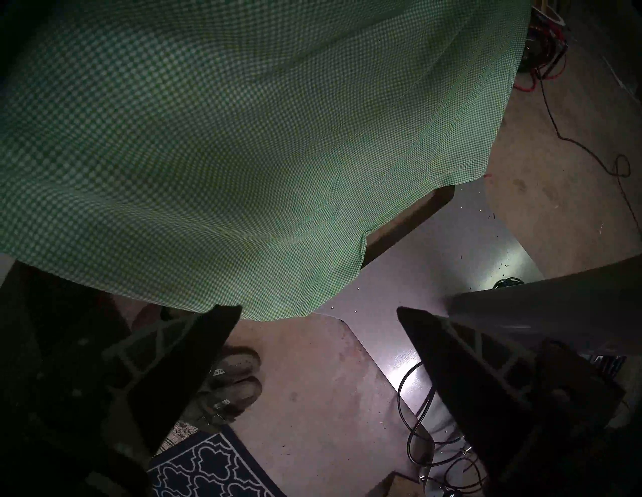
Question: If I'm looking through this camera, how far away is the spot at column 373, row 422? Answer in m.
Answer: Its depth is about 0.624 metres.

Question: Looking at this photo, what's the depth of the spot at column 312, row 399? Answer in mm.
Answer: It's 645 millimetres away.

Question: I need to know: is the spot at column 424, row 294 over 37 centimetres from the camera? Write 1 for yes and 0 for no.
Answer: 1

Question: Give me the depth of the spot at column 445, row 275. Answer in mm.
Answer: That's 633 millimetres.

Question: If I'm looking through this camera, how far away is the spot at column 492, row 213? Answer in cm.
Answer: Roughly 67.3 centimetres.

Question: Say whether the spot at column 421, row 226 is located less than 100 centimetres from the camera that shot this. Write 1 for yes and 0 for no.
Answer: 1

